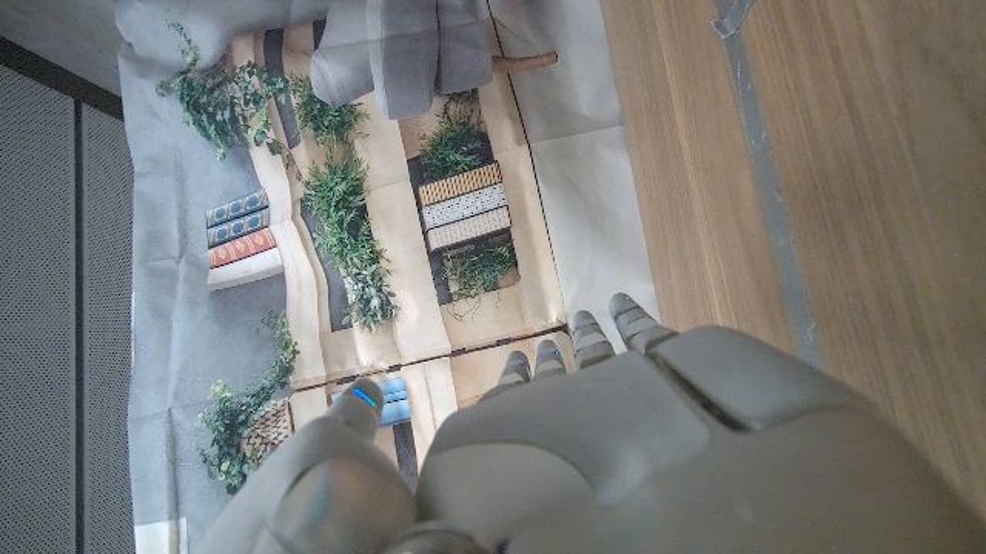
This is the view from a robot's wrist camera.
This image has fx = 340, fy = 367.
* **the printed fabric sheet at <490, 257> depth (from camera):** 0.50 m.
